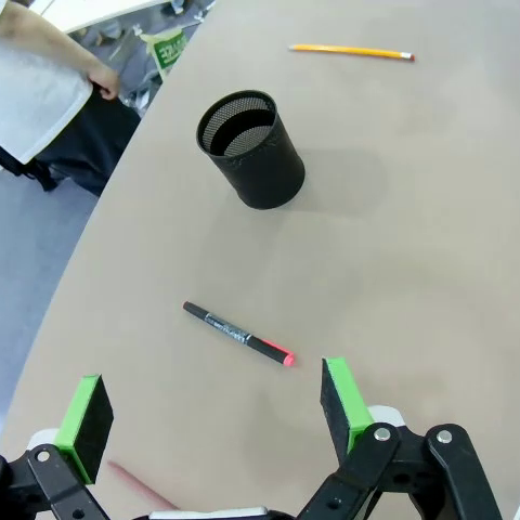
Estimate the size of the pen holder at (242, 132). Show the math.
Real span ≈ 12.8 cm
Edges: (223, 97), (278, 206)
Apparent span = sqrt((278 - 223)^2 + (206 - 97)^2) = 122 px
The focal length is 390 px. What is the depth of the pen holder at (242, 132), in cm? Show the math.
Depth = focal length * real span / apparent span = 390 * 12.8 / 122 = 40.9 cm
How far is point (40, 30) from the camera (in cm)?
64.3
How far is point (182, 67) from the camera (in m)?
0.593
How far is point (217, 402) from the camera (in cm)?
37.3
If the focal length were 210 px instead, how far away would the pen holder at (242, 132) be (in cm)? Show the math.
Depth = focal length * real span / apparent span = 210 * 12.8 / 122 = 22.0 cm
